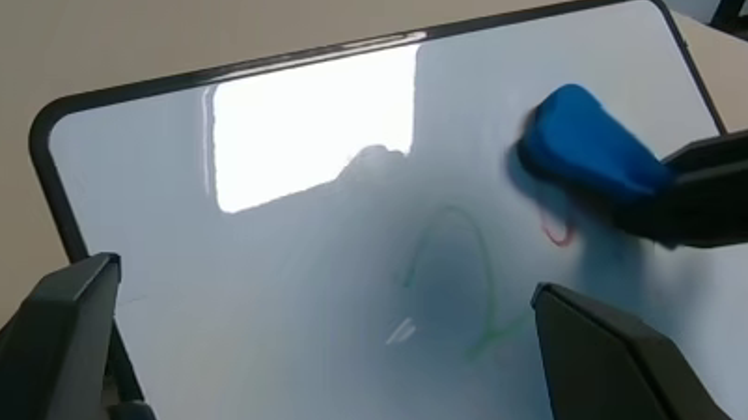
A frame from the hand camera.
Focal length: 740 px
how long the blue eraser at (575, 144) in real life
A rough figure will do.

roughly 3 cm

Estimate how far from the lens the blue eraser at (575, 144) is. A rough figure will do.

roughly 18 cm

